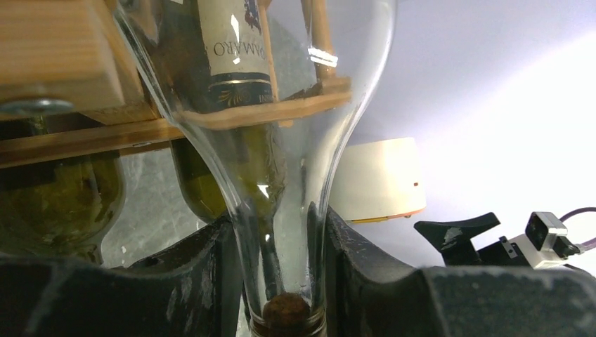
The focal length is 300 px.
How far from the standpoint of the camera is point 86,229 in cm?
16.6

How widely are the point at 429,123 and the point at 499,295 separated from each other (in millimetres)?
909

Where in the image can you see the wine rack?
[49, 55]

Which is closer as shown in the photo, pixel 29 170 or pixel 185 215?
pixel 29 170

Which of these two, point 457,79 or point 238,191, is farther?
point 457,79

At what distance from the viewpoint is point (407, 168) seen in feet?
2.151

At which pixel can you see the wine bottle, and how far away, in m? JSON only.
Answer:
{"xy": [281, 140], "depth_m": 0.092}

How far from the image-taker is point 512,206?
0.818 meters

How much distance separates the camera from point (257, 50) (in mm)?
79

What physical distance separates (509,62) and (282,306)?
91.5 centimetres

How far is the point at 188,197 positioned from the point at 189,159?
25 millimetres

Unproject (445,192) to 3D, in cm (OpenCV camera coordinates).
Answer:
(43.0, 6.3, 87.3)

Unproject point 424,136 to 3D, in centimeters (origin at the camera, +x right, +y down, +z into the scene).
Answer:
(36.7, -9.7, 86.8)

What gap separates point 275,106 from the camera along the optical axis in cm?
8.7

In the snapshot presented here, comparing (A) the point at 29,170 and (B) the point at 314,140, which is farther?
(A) the point at 29,170

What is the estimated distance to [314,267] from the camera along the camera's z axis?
4.37 inches

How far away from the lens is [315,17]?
8.2 centimetres

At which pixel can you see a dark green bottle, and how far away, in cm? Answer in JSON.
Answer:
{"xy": [49, 203], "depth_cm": 14.6}

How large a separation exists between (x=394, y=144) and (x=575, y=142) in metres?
0.494

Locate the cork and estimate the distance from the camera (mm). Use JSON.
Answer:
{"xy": [284, 308], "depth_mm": 108}

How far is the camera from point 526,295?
3.2cm
